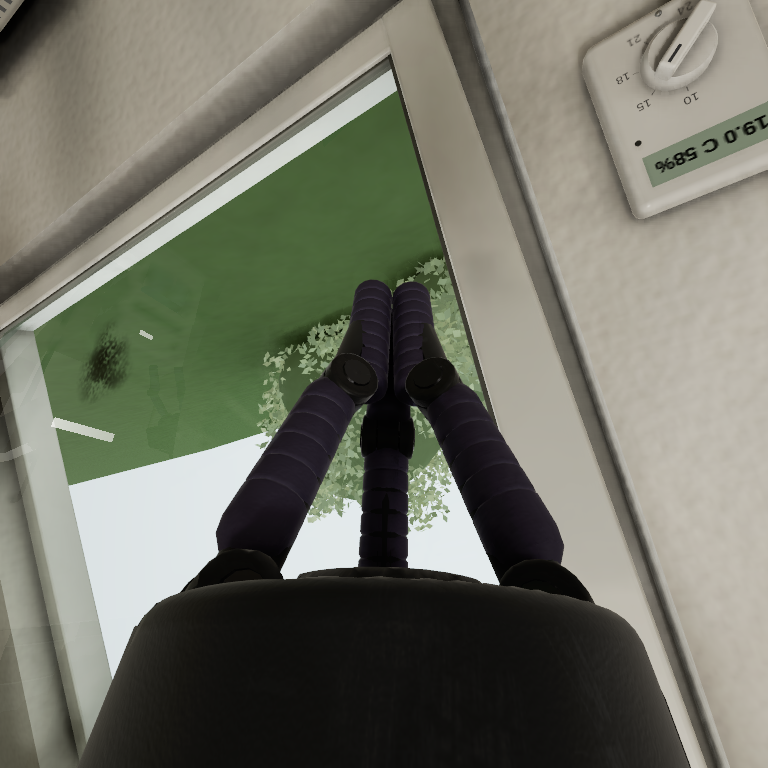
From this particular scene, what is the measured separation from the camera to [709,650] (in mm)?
261

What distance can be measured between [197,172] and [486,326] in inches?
17.32

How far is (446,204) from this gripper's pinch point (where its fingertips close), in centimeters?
20.7

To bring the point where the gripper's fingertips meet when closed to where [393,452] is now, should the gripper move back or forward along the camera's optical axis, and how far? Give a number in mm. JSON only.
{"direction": "back", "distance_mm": 22}

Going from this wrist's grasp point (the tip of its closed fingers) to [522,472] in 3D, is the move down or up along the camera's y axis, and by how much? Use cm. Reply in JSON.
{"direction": "down", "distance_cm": 4.0}

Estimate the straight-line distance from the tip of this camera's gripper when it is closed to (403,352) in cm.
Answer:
2.8

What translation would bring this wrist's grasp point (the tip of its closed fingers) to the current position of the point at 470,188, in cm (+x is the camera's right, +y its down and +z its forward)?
(6.6, -13.2, 15.3)

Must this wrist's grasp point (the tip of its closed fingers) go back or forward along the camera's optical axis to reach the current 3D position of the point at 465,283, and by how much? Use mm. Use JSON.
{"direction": "forward", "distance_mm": 140}

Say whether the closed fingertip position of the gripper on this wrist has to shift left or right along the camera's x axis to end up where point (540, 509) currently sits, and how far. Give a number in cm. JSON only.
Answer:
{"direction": "right", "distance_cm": 2.5}

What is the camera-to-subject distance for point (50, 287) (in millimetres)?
581

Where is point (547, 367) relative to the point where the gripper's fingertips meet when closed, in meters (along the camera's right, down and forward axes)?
(0.104, 0.012, 0.104)

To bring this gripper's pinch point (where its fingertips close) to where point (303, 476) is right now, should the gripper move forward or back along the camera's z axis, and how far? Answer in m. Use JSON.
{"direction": "back", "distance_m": 0.060}

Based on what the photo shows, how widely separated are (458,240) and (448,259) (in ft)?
0.051

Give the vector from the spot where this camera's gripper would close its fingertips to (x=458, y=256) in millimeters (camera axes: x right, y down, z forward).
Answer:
(55, -76, 146)

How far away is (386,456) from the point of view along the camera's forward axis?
105 millimetres

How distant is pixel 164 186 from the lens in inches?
19.14

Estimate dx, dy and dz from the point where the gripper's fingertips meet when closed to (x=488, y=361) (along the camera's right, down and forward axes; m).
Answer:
(0.071, 0.007, 0.121)

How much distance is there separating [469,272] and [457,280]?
0.034 ft

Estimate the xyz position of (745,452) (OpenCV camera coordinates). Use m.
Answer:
(0.253, 0.048, 0.248)

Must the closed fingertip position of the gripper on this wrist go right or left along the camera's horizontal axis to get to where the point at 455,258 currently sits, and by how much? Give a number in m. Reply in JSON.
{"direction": "right", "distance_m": 0.053}
